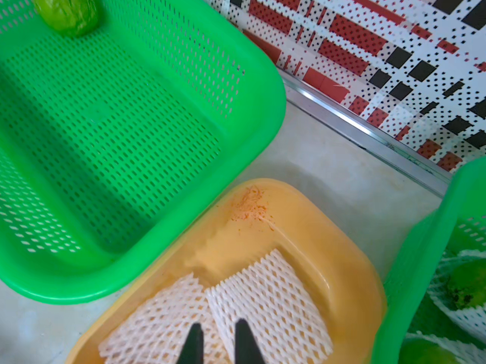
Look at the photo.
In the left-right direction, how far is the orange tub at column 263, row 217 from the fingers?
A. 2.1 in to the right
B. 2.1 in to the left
A. 2.1 in to the right
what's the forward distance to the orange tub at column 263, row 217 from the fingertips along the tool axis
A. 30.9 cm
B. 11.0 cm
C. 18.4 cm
C. 18.4 cm
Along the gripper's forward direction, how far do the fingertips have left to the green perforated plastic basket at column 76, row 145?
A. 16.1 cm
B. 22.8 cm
B. 22.8 cm
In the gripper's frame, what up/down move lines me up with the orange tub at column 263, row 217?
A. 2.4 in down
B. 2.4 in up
A. 2.4 in down
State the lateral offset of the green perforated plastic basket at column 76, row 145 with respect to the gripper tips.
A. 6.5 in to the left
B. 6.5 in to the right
A. 6.5 in to the left
